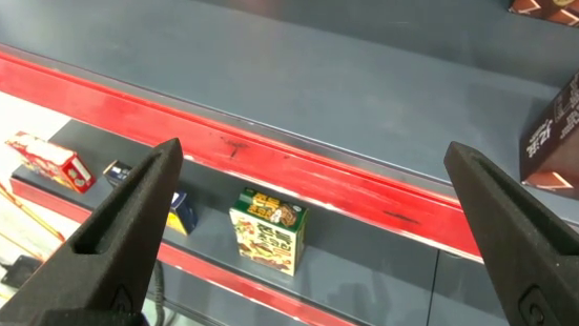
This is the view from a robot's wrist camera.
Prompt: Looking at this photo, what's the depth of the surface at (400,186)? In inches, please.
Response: It's about 9.9 inches away.

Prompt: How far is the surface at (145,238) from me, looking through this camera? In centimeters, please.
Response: 9.2 centimeters from the camera.

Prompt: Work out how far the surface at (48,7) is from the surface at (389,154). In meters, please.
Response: Estimated: 0.380 meters.

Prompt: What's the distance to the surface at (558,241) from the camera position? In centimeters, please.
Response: The camera is 8.2 centimeters from the surface at (558,241).

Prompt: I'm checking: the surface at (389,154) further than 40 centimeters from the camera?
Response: No

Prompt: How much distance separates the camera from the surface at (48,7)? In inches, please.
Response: 14.3 inches.

